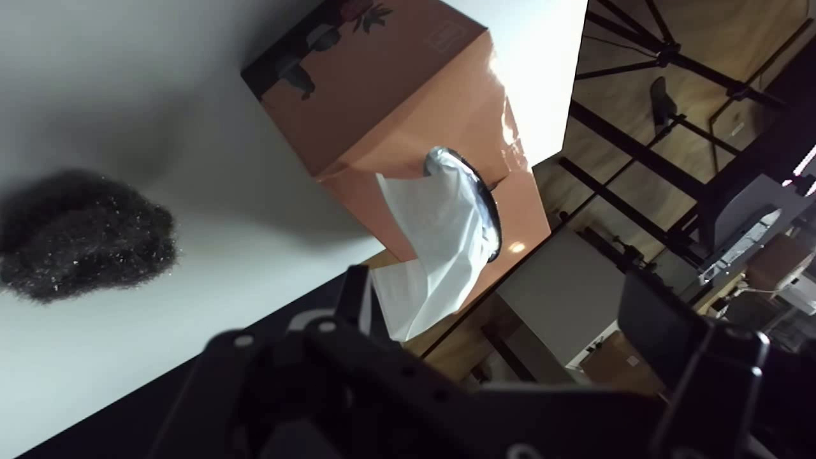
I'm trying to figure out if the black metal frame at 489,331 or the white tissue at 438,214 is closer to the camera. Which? The white tissue.
